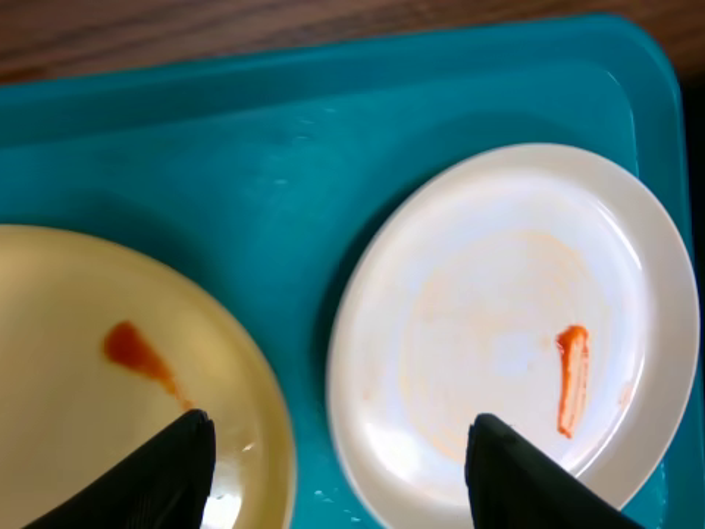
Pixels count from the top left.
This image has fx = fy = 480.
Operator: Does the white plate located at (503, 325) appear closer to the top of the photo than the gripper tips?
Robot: Yes.
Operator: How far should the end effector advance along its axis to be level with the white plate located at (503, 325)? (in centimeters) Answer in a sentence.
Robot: Looking down the gripper's axis, the fingertips are behind the white plate located at (503, 325) by 11.7 cm.
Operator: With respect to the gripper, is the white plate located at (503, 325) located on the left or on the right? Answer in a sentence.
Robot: Relative to the end effector, the white plate located at (503, 325) falls on the right.
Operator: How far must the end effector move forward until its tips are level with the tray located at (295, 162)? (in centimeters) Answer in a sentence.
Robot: The forward distance from the fingertips along the gripper's pointing direction to the tray located at (295, 162) is 12.1 cm.
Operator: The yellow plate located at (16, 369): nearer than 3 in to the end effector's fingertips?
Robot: No.
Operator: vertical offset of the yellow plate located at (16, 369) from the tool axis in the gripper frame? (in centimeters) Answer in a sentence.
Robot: The up/down offset of the yellow plate located at (16, 369) from the tool axis, in gripper coordinates, is 3.6 cm down.
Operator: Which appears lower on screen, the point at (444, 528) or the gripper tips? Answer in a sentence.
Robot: The point at (444, 528) is lower in the shot.
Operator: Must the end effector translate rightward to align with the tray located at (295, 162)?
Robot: No.
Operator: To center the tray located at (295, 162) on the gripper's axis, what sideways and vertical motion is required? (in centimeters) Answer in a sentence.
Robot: To center the tray located at (295, 162) on the tool axis, the gripper moves 1.8 cm left and 2.5 cm up.
